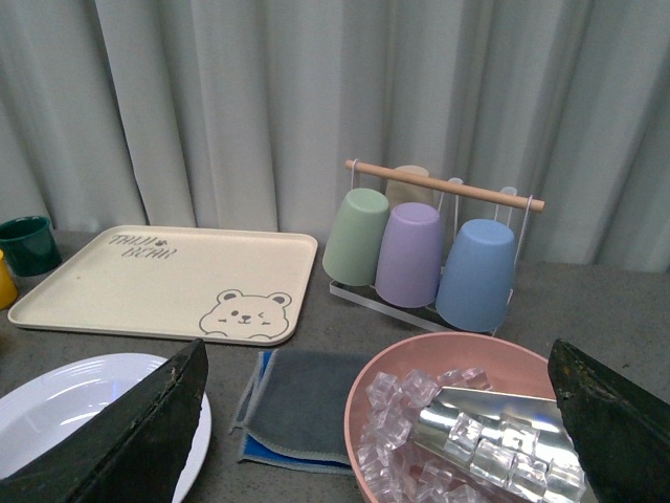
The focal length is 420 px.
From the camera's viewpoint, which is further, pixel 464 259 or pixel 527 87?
pixel 527 87

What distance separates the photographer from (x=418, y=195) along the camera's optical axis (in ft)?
1.827

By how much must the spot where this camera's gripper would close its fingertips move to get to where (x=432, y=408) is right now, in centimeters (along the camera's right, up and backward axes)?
(6.8, -9.6, -22.4)

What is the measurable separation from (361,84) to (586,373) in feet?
1.845

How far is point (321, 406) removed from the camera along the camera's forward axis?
41.7 centimetres

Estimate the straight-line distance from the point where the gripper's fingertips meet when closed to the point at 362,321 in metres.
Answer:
0.454

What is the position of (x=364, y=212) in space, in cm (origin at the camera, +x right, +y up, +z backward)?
(3.3, 5.1, -47.7)

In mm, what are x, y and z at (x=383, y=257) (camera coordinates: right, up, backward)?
(56, -1, -485)

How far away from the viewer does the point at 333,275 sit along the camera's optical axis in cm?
53.6

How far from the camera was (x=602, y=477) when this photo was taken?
0.274ft

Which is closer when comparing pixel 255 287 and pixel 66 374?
pixel 66 374

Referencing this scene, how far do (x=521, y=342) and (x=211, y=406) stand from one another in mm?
375

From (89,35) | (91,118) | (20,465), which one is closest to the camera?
(20,465)

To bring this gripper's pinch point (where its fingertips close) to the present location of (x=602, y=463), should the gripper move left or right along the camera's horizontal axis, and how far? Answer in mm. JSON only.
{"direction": "right", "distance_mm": 46}

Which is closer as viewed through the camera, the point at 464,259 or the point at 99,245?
the point at 464,259

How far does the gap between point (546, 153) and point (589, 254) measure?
187 mm

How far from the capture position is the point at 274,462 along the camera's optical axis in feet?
1.215

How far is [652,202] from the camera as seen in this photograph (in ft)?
2.078

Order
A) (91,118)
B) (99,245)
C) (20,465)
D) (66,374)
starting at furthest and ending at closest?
(99,245) > (91,118) > (66,374) > (20,465)

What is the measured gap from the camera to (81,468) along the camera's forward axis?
6.2 centimetres

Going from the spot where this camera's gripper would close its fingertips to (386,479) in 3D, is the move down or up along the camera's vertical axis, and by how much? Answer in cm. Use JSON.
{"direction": "down", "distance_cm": 13.6}

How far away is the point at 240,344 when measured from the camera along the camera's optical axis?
20.07 inches

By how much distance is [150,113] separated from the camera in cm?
61.3

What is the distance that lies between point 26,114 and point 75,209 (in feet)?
0.555

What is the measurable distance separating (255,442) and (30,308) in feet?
1.324

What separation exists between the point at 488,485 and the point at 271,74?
0.564 m

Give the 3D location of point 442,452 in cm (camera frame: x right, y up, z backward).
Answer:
(7.7, -14.1, -29.9)
